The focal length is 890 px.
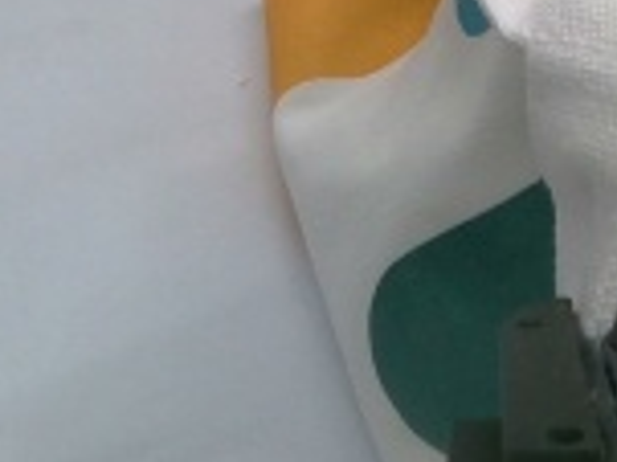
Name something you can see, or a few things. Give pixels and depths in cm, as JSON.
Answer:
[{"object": "white rim fabric", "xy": [598, 177], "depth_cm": 9.7}]

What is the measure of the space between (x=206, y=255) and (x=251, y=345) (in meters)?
0.03

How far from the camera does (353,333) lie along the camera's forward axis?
19.7 cm

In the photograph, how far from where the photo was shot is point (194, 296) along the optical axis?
21.3cm

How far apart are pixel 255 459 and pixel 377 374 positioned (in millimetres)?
31

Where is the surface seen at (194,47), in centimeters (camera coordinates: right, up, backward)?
(-2.9, 5.0, -26.1)

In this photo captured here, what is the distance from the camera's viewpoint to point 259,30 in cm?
26.9

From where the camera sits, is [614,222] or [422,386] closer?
[614,222]

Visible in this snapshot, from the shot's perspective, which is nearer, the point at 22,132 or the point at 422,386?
the point at 422,386

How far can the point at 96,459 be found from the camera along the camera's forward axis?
0.614 feet

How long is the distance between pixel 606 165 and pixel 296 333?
0.12 metres

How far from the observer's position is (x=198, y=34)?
10.42 inches

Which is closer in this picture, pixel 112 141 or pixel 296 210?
pixel 296 210

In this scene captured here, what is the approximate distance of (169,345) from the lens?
205 mm

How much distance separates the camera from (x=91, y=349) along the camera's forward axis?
0.664 feet

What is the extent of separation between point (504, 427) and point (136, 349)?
0.14 metres

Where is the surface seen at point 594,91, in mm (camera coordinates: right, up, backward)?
(31, 15, -94)

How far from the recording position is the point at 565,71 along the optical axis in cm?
9.8
